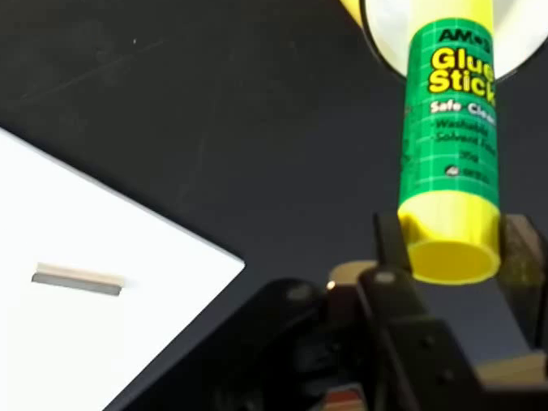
What's the depth of pixel (339, 91) in this frame in centimetres?
Answer:
about 33.4cm
Camera distance of pixel (211, 130) in centimetres?
Answer:
about 33.6cm
Kindly provide the distance between pixel (399, 366) and pixel (279, 269). Measure in centimetres.
Answer:
about 31.2cm
How far off is pixel (279, 269) from whoever took this picture in centimetres?
Answer:
about 40.3cm
Is pixel (24, 241) or is pixel (399, 366) the farther one from the camera?
Answer:
pixel (24, 241)
Distance from camera to pixel (245, 401): does it exceed 7.4cm?
Answer:
yep
What's the distance to pixel (465, 141) from the camera position in centimetres?
Answer:
about 16.1cm
